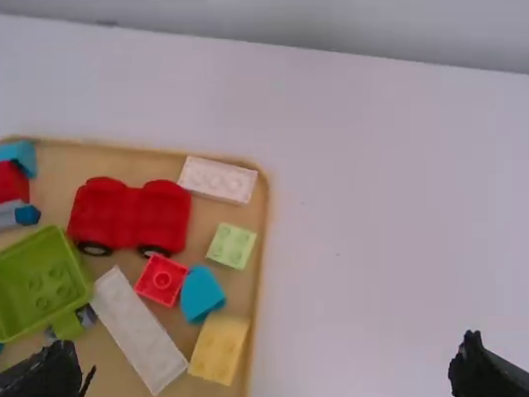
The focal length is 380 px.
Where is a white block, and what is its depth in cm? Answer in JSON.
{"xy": [142, 338], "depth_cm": 27.8}
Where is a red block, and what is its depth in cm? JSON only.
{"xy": [159, 285], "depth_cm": 28.7}
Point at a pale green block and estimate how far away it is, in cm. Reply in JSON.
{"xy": [232, 242], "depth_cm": 30.4}
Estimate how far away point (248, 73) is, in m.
0.394
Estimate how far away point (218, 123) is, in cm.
37.0
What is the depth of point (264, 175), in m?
0.344
